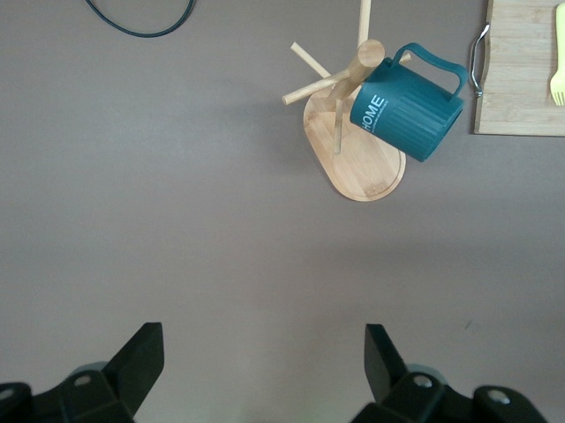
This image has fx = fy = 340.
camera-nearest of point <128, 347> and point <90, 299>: point <128, 347>
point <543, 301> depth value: 64 cm
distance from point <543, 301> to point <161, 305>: 73 cm
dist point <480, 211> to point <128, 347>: 64 cm
